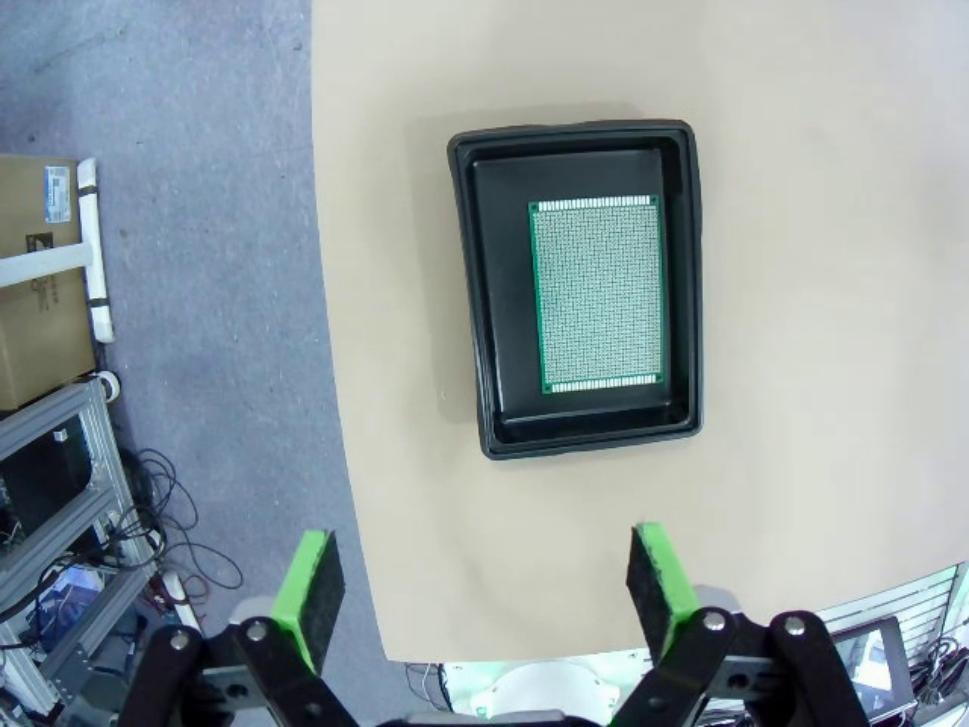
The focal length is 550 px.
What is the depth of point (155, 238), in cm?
114.9
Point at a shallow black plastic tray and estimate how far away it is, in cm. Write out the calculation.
Position in the image: (503, 167)
Endpoints: (469, 297), (700, 272)
Span in pixels = √((700 − 469)² + (297 − 272)²) = 232 px
Real span ≈ 13.4 cm
Depth = focal length × real span / span in pixels = 550 × 13.4 / 232 = 31.8 cm
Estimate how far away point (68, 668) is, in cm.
86.0
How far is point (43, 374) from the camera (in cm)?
99.5
